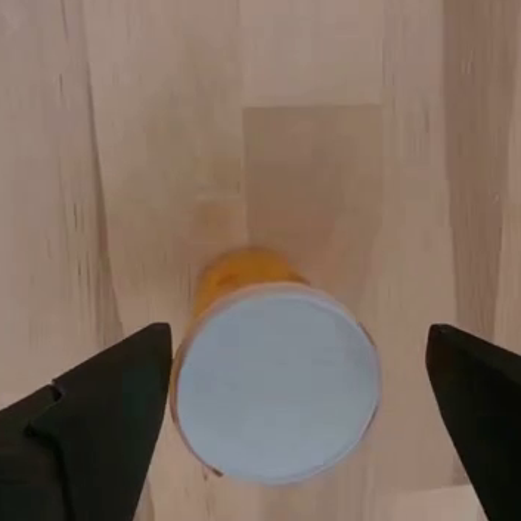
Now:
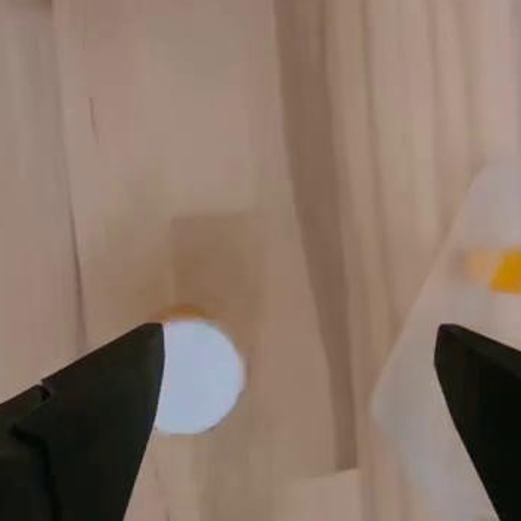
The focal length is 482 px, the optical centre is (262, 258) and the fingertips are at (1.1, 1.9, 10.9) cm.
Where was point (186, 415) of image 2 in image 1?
[276, 437]
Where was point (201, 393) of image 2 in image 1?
[301, 399]
